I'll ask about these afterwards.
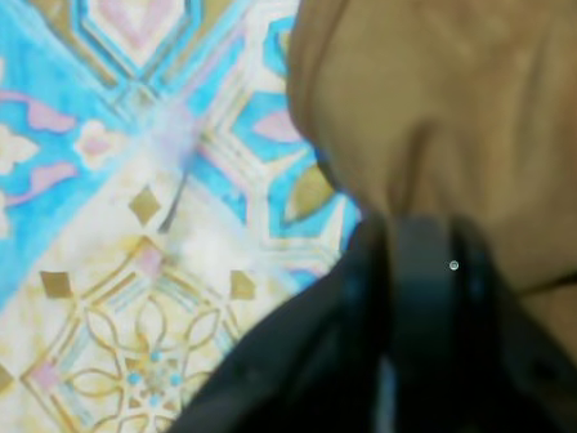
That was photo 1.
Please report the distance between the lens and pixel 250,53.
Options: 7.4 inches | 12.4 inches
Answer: 7.4 inches
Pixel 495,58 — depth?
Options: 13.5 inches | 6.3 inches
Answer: 6.3 inches
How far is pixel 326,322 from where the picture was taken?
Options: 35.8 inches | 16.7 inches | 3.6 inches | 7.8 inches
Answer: 3.6 inches
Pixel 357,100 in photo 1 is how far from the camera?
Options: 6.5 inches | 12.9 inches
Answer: 6.5 inches
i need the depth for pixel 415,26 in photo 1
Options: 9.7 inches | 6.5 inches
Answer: 6.5 inches
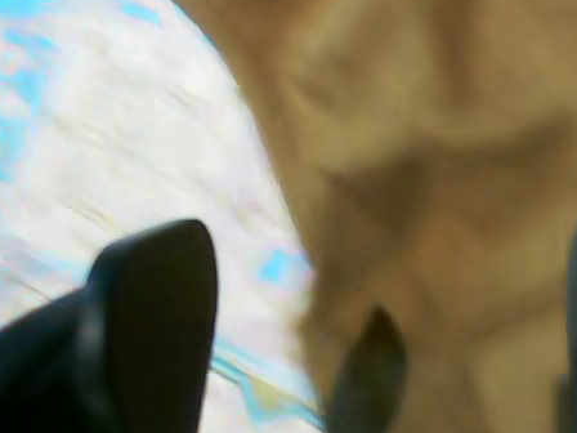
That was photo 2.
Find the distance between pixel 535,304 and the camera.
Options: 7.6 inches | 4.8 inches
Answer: 7.6 inches
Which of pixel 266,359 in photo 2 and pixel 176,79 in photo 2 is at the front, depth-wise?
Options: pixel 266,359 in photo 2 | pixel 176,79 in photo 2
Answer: pixel 266,359 in photo 2
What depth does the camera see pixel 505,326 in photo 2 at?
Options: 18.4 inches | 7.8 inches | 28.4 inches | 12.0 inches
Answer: 7.8 inches
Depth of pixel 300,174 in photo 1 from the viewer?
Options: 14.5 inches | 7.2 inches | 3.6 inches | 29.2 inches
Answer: 7.2 inches
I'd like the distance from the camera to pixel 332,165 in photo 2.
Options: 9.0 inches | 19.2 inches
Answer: 9.0 inches
